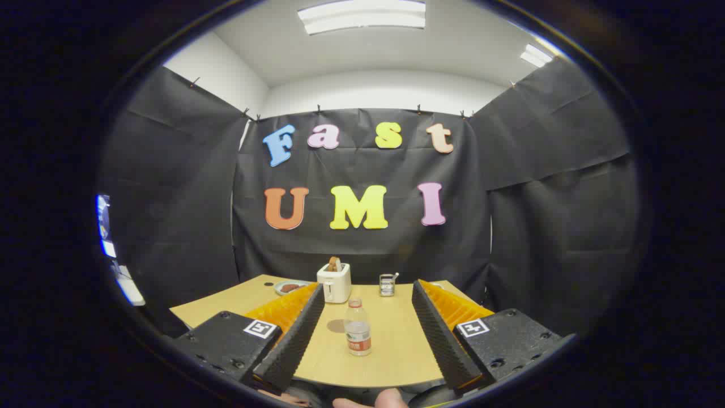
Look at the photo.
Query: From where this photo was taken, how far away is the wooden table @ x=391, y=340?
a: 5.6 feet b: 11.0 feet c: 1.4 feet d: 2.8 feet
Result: c
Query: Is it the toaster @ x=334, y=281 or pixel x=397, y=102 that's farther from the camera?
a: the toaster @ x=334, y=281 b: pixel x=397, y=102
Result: b
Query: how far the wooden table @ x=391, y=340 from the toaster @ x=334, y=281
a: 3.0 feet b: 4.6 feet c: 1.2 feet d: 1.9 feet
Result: c
